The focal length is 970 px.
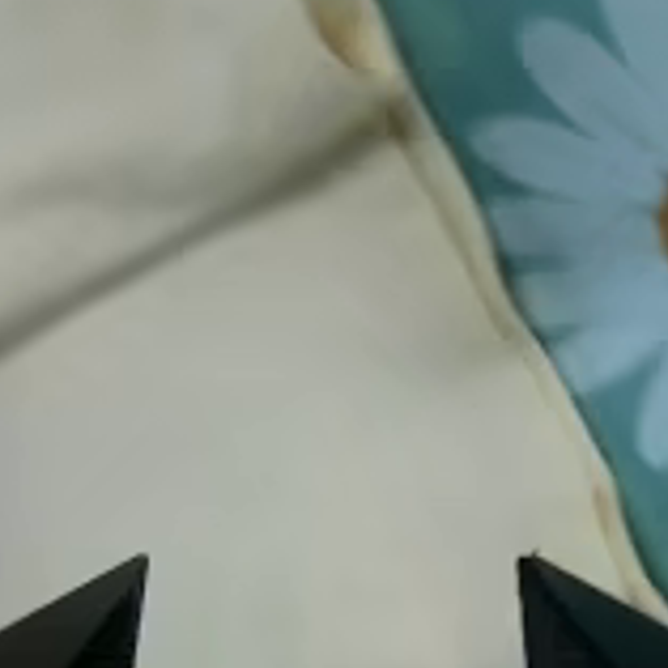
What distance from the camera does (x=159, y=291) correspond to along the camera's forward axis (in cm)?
28.2

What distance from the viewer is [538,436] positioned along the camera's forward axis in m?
0.24

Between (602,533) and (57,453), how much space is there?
192mm

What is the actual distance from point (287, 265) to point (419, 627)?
11.8 centimetres

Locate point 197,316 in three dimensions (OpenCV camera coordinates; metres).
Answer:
(-0.039, -0.005, 0.279)

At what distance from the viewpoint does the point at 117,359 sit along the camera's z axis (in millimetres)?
304

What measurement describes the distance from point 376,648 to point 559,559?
0.08m

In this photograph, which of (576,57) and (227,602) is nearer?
(576,57)

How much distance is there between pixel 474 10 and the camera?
20.4 centimetres

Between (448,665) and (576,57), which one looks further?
(448,665)

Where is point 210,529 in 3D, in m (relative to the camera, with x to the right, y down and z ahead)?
(-0.041, 0.064, 0.317)

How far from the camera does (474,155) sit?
216mm

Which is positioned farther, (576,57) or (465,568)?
(465,568)

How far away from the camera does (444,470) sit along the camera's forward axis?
0.846 ft

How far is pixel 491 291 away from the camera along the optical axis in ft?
0.75

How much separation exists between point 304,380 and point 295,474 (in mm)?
34

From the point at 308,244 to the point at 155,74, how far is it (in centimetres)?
5.8

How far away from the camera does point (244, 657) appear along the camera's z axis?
0.34 meters

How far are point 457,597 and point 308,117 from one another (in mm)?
140

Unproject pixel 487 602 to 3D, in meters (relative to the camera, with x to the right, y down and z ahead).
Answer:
(0.043, 0.076, 0.271)

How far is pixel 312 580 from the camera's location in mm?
304
